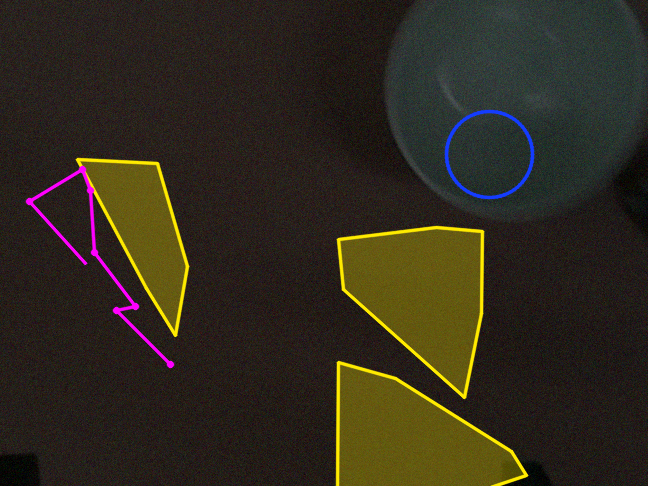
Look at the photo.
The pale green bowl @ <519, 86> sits 39.5 cm from the camera.
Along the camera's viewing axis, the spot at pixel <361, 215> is 42.6 cm out.
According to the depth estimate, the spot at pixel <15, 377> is 44.7 cm from the camera.
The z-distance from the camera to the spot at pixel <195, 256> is 42.8 cm.
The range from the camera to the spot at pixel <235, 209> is 42.0 cm.
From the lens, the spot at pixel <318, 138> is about 41.0 cm away.
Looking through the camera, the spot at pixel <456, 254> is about 43.6 cm away.
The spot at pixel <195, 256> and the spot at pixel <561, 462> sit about 25.6 cm from each other.
